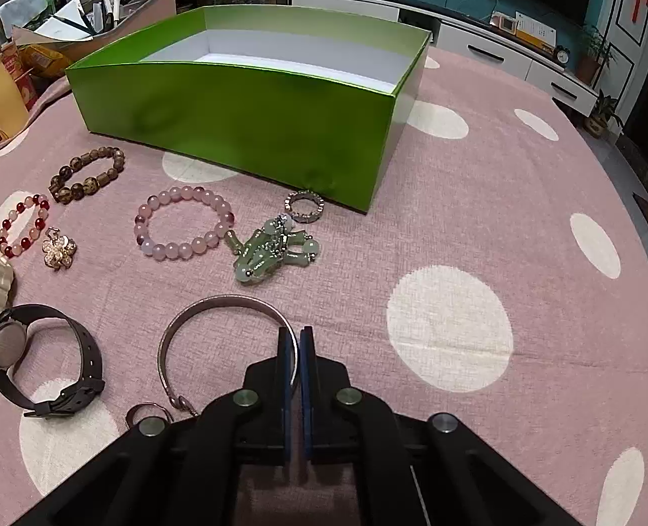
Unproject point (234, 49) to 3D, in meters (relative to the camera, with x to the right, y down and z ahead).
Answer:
(-0.105, -0.264, 0.304)

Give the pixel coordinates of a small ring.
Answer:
(141,415)

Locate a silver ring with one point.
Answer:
(304, 206)

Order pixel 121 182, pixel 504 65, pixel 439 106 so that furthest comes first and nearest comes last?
1. pixel 504 65
2. pixel 439 106
3. pixel 121 182

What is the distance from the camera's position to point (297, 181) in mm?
175

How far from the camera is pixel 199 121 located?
6.40 inches

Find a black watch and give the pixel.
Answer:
(36, 353)

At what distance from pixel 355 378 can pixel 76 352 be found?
13.5 cm

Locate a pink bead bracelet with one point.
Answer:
(184, 228)

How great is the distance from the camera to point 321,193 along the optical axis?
0.175m

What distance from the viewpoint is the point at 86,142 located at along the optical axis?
204 mm

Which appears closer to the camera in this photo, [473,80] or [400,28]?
[400,28]

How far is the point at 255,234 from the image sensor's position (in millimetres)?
153

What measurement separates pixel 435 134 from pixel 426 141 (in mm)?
19

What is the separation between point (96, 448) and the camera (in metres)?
0.089

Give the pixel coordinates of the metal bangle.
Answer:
(221, 313)

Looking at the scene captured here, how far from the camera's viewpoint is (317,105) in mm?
130

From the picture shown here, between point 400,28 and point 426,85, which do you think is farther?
point 426,85

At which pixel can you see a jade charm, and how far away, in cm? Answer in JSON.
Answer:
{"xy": [271, 253], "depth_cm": 14.3}

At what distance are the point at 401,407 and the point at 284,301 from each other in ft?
0.233

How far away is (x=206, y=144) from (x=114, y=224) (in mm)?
77

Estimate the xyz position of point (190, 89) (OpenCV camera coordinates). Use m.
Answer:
(-0.074, -0.099, 0.144)

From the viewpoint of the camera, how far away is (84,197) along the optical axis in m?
0.167
